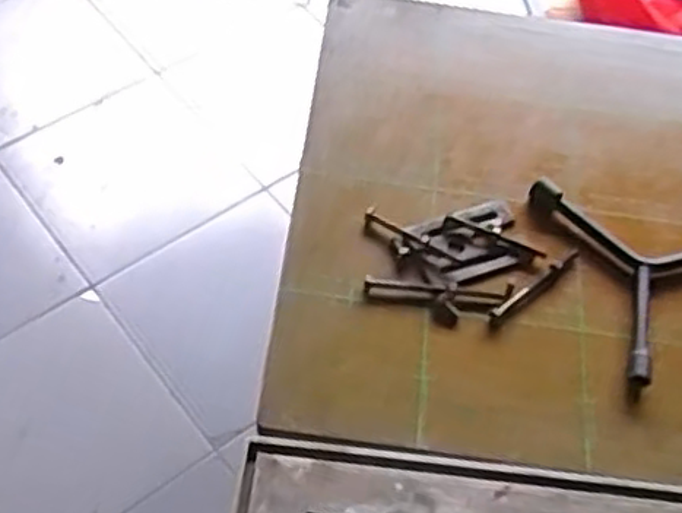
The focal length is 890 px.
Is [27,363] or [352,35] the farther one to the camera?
[27,363]

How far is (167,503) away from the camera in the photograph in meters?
1.416

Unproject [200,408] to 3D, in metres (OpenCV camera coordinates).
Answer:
(-0.236, 0.255, 1.493)

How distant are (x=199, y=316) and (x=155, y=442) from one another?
243 mm

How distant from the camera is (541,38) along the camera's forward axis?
76.3cm

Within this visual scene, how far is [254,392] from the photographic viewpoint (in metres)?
1.519

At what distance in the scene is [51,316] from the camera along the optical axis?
1572 millimetres

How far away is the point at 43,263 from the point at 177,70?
525 millimetres

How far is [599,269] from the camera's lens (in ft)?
1.983

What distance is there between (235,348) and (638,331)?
106.4 cm

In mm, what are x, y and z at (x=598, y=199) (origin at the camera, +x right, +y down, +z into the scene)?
(185, -41, 648)

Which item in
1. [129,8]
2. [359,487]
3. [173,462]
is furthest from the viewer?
[129,8]

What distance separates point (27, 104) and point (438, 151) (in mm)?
1385

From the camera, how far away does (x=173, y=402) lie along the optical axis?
4.914ft

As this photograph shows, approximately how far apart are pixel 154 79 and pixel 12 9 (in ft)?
1.258

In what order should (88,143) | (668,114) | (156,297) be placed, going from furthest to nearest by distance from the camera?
1. (88,143)
2. (156,297)
3. (668,114)

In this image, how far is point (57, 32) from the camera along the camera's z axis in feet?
6.379

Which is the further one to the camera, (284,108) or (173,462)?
(284,108)

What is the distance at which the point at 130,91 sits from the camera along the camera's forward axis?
1852 mm

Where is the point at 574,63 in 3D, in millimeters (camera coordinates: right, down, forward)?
(192, -159, 743)

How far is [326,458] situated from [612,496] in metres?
0.157

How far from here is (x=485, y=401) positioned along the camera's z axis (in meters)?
0.542
